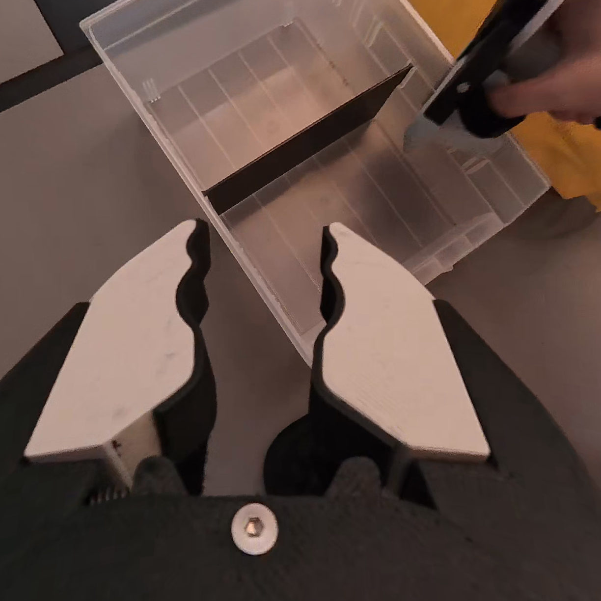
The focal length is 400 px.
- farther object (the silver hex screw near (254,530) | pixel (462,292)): Pixel (462,292)
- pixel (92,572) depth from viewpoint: 4.9 centimetres
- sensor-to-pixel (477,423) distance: 7.2 centimetres
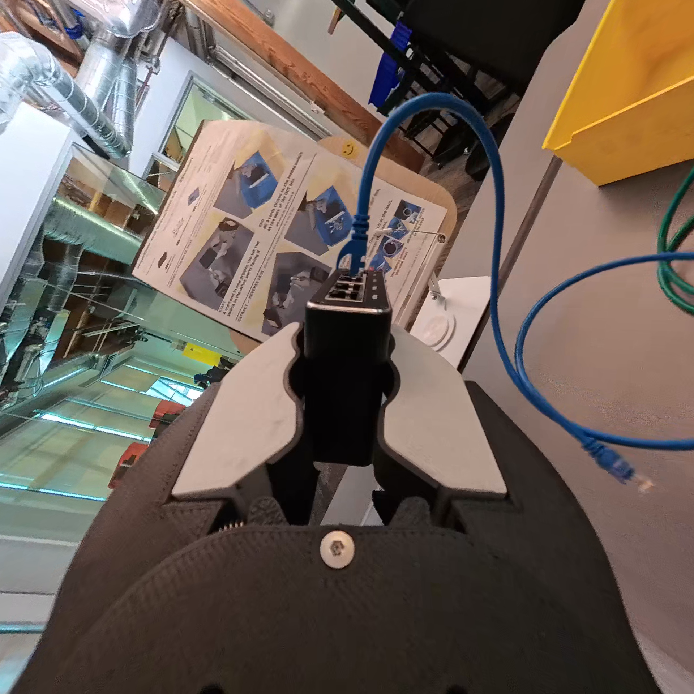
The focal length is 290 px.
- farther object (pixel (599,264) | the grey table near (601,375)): Pixel (599,264)
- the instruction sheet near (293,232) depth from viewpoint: 41.1 centimetres
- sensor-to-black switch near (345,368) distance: 9.7 centimetres
